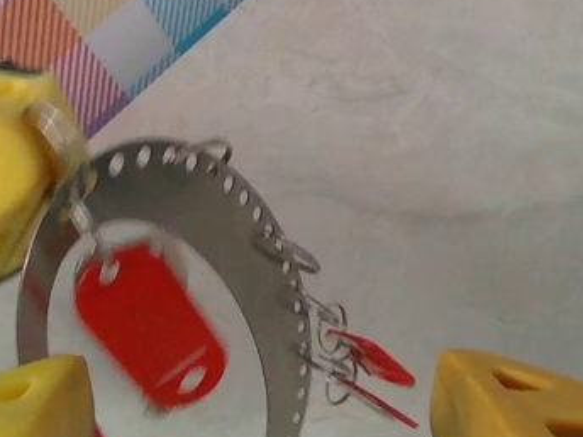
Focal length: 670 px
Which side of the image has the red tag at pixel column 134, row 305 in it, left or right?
left
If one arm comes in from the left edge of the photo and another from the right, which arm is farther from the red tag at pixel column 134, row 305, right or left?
right
